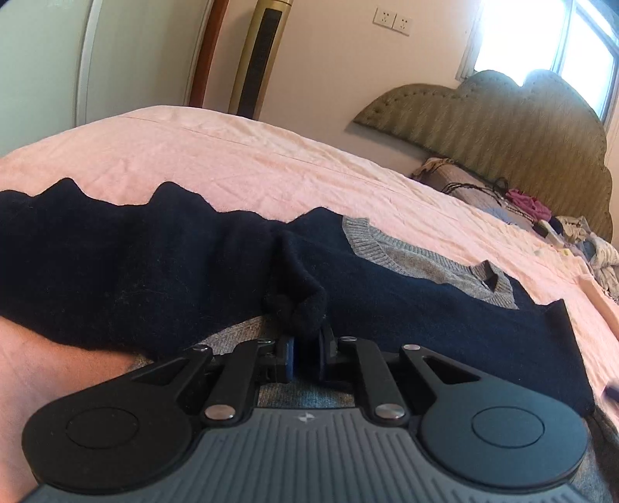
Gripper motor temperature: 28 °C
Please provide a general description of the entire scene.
A dark navy garment with grey trim is spread across a bed covered in a pale pink sheet, with a black and grey gripper positioned in the foreground. Behind it are a padded bed end, a pile of assorted fabrics and a bright window.
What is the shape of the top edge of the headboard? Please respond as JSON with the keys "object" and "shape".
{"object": "headboard", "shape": "scalloped"}
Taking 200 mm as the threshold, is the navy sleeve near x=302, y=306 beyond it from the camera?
no
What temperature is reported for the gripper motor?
28 °C
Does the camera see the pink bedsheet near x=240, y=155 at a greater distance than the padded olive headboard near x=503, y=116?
no
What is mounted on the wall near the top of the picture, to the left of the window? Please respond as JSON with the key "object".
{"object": "electrical outlets"}
